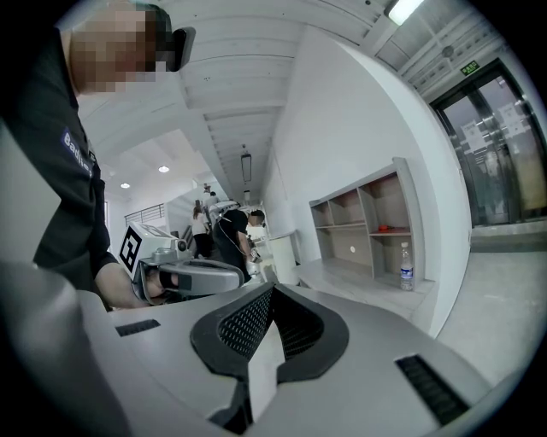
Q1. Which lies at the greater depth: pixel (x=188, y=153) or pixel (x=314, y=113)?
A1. Pixel (x=188, y=153)

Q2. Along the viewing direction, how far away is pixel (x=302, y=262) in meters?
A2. About 2.02 meters

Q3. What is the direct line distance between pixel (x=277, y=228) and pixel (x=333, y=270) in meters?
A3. About 2.41 meters

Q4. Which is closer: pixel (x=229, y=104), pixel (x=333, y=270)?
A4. Pixel (x=333, y=270)

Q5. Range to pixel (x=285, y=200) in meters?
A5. About 2.32 meters

